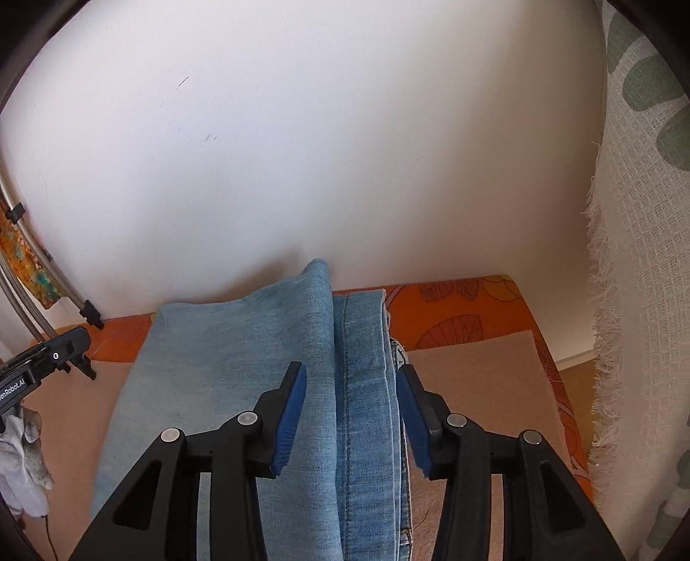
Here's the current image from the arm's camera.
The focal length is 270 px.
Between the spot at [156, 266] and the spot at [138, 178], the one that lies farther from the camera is the spot at [156, 266].
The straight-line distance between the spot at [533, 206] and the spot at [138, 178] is 375 mm.
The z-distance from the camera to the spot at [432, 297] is 272 mm.
